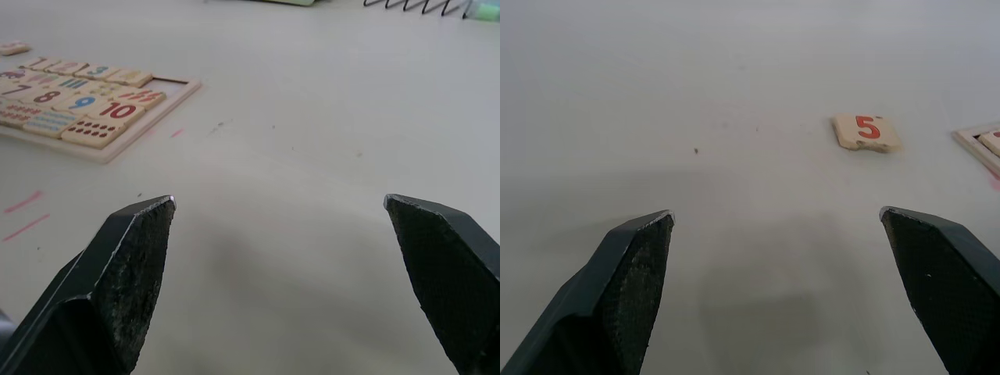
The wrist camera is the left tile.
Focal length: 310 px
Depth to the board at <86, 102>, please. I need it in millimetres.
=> 243 mm.
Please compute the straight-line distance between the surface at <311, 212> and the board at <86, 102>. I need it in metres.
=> 0.202 m.
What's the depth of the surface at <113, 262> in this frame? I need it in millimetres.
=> 62 mm.
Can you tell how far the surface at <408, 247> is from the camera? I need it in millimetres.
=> 88 mm.
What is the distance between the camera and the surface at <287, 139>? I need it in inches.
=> 8.1 in.
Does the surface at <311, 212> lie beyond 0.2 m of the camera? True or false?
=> False.
